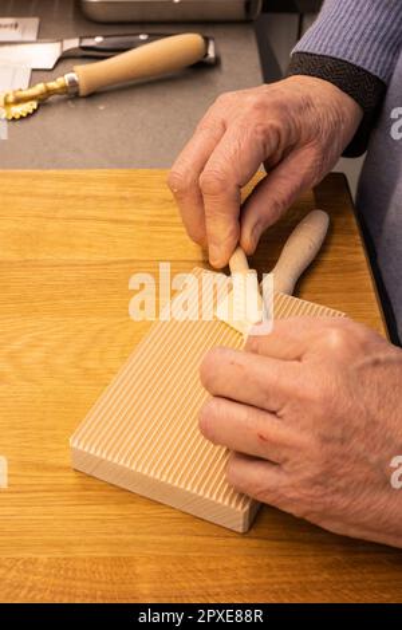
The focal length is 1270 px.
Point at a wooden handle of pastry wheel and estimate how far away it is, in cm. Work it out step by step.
Pixel: (142, 62)
Endpoints: (79, 81), (205, 43)
Size in the image = sqrt((205 - 79)^2 + (81 - 43)^2) = 132 px
True size: about 10.4 cm
Depth = focal length * true size / size in the image = 1270 * 10.4 / 132 = 100.1 cm
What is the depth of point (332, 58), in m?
0.83
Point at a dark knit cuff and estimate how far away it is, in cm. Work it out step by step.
Pixel: (347, 85)
Endpoints: (311, 52), (374, 123)
Size in the image = sqrt((374 - 311)^2 + (123 - 52)^2) = 95 px
True size: about 6.2 cm
Depth = focal length * true size / size in the image = 1270 * 6.2 / 95 = 82.9 cm
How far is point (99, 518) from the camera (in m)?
0.67
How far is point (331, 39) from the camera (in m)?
0.84
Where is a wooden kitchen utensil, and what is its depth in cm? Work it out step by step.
Pixel: (173, 401)
Endpoints: (130, 489), (315, 211)
Size in the image = sqrt((315 - 130)^2 + (489 - 211)^2) = 334 px
True size: about 18.1 cm
Depth = focal length * true size / size in the image = 1270 * 18.1 / 334 = 68.8 cm
